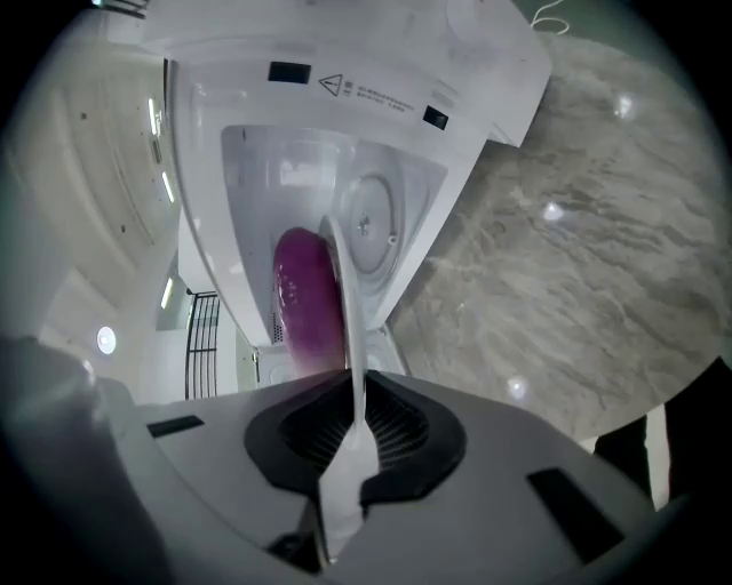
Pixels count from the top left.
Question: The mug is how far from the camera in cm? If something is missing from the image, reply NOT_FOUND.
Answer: NOT_FOUND

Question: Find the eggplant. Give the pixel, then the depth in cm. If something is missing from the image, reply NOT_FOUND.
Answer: (301, 298), 10.9 centimetres

